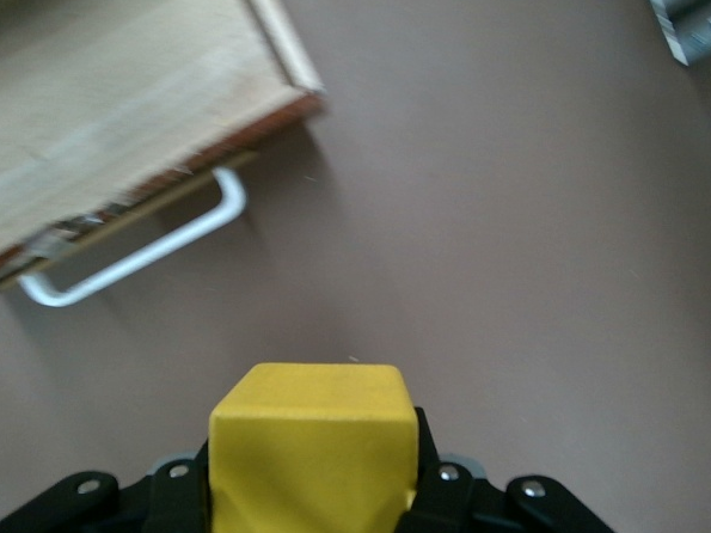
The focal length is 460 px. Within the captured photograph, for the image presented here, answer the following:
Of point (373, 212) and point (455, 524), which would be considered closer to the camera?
point (455, 524)

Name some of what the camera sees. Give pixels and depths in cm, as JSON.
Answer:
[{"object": "yellow block", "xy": [310, 454], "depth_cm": 10.7}]

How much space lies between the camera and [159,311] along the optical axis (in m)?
0.476

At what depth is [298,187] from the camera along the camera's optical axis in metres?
0.458

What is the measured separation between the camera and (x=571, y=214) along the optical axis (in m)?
0.460

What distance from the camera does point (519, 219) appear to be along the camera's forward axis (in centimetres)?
46.1

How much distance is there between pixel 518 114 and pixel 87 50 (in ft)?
1.214

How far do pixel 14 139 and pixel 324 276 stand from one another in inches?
10.88

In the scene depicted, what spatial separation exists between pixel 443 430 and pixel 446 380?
0.183 feet

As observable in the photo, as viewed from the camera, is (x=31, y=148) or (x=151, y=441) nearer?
(x=31, y=148)

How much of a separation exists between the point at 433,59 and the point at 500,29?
0.070m

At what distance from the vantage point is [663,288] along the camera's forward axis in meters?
0.469

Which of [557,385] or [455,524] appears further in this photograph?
[557,385]

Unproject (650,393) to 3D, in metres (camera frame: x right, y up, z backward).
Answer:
(0.313, -0.135, -0.484)

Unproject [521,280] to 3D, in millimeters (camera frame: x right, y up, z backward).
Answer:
(169, -14, -469)

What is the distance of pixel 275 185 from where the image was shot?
18.03 inches

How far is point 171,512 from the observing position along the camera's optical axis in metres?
0.098

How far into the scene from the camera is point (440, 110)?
1.466 ft
